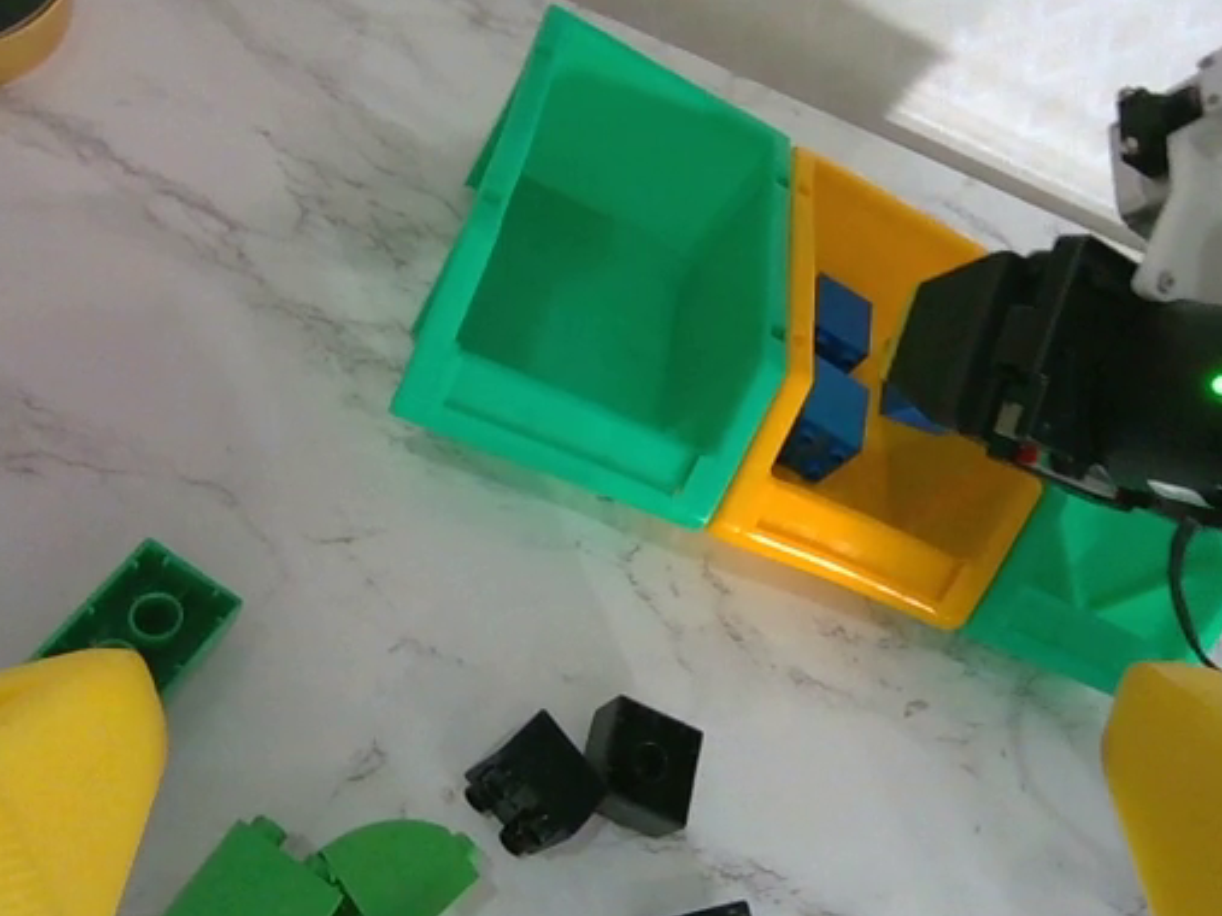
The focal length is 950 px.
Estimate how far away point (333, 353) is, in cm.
34.3
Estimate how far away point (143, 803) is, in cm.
9.4
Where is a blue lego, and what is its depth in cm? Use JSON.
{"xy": [823, 442], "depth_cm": 39.7}
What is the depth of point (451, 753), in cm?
28.8
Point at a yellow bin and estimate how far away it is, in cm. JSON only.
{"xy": [941, 500], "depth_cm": 40.0}
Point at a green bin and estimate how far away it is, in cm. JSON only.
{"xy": [603, 326], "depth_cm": 41.1}
